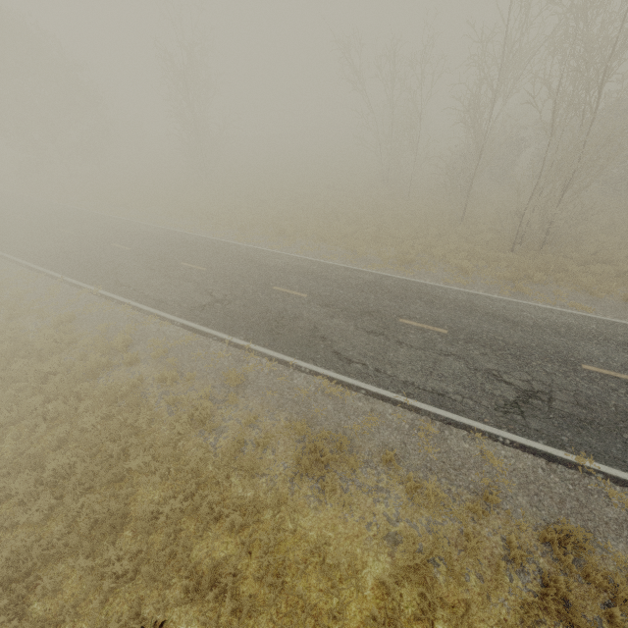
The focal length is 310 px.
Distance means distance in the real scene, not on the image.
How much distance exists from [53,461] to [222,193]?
83.3ft

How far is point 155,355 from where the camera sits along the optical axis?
11117mm

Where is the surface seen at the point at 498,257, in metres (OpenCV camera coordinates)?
(10.01, -3.05, 17.00)

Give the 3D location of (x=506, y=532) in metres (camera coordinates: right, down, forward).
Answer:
(4.07, 4.60, 6.62)

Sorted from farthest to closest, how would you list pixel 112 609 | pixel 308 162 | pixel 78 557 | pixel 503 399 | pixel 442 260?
pixel 308 162 > pixel 442 260 > pixel 503 399 > pixel 78 557 > pixel 112 609

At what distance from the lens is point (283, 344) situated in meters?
11.3

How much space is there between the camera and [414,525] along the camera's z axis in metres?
6.77

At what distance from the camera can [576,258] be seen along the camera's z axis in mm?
16547

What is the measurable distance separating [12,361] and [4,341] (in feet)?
4.68

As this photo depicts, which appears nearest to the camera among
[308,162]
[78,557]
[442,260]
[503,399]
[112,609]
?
[112,609]

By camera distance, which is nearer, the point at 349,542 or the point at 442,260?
the point at 349,542

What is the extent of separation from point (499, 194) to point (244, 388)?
26.7 m

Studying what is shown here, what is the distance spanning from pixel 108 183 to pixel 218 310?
28.9 metres

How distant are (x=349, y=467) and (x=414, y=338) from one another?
17.8 ft

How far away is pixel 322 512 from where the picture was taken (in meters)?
7.04

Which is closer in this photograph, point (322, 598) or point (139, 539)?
point (322, 598)

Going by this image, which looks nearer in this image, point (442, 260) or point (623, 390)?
point (623, 390)

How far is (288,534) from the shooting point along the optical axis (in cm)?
684

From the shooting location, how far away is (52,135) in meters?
30.4

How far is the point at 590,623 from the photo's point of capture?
522cm

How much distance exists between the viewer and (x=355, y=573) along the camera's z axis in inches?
235

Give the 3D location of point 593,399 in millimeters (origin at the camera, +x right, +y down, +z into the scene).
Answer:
(7988, 2457, 8984)
